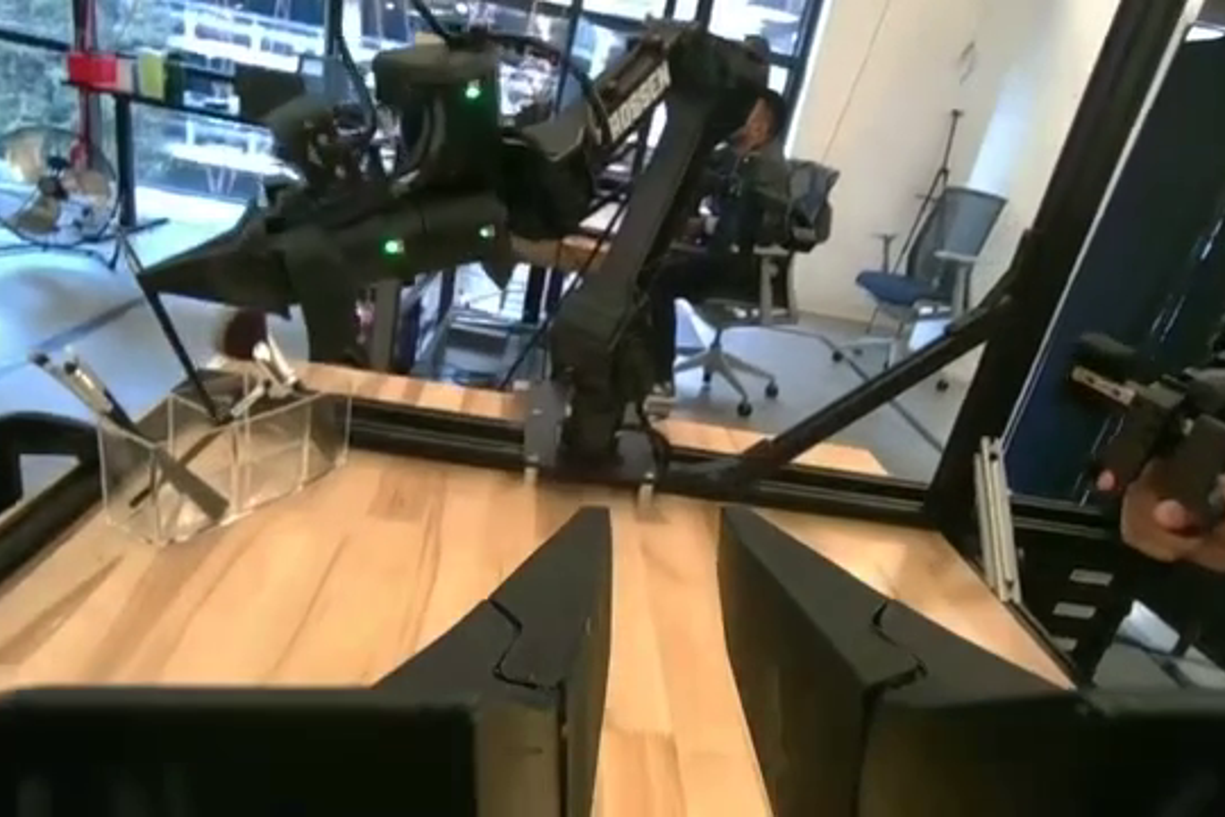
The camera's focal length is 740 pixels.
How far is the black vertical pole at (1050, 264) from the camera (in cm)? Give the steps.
Actual size ≈ 4.7 cm
Opposite edges: (1019, 252), (1069, 272)
Size in the image = √((1069 - 1019)² + (272 - 252)²) = 54 px
Depth = focal length × actual size / size in the image = 740 × 4.7 / 54 = 64.4 cm
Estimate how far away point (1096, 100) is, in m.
0.586
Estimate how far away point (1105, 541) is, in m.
0.739
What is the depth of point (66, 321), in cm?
284.1
